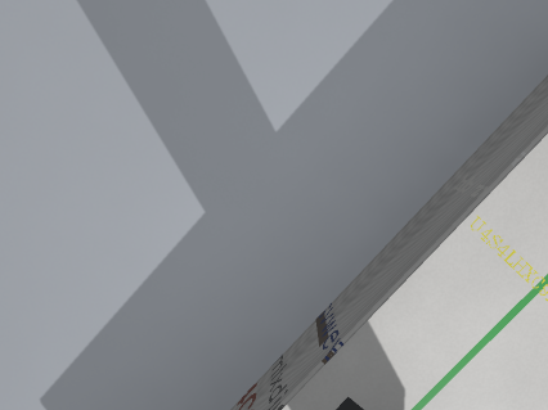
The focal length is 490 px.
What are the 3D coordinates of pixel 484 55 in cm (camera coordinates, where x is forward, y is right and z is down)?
(13.5, 5.9, -4.2)

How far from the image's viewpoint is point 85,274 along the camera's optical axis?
0.490 ft

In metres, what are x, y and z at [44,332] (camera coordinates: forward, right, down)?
(0.153, -0.068, 0.038)

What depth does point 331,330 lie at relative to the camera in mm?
132

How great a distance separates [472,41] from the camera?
0.13m

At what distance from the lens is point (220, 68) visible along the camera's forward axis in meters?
0.14

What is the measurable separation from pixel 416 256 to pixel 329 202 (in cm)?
3.3

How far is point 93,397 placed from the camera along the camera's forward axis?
6.13 inches

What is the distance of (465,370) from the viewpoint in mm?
121

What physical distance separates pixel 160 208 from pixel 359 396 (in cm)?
7.6

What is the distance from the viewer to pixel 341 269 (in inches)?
5.76

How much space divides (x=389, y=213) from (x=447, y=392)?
0.05 m

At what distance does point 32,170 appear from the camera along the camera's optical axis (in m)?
0.14
